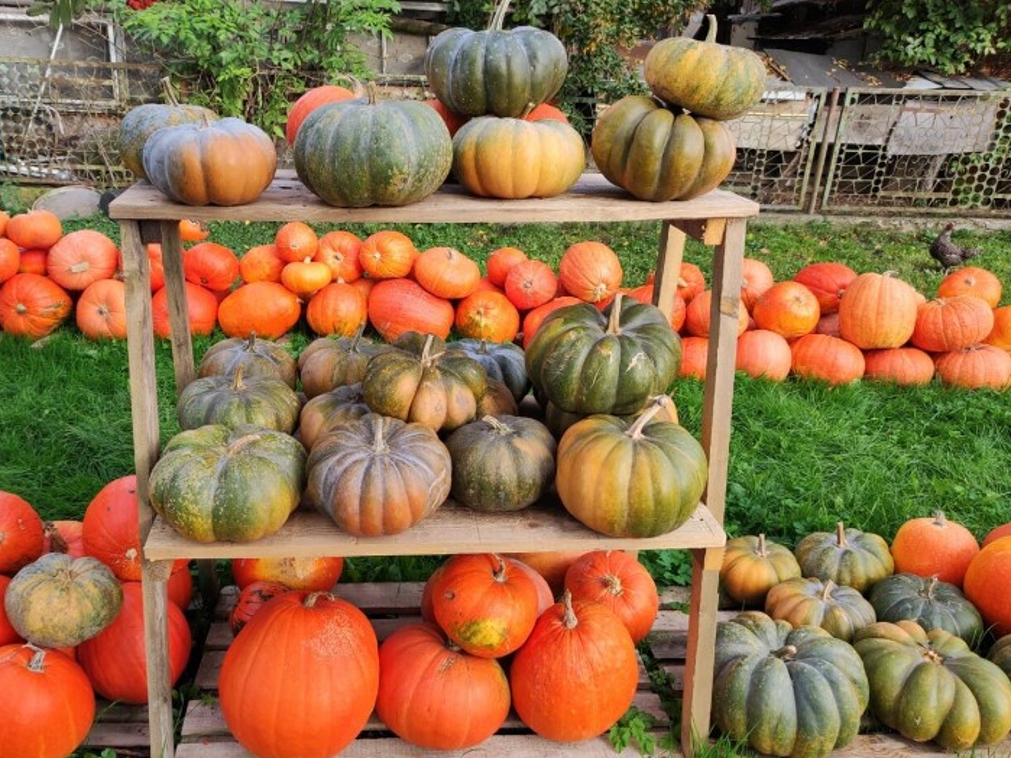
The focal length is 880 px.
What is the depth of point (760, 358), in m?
5.328
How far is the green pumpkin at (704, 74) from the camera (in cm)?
219.9
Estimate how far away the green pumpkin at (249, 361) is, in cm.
291.2
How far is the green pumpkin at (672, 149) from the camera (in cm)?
223.8
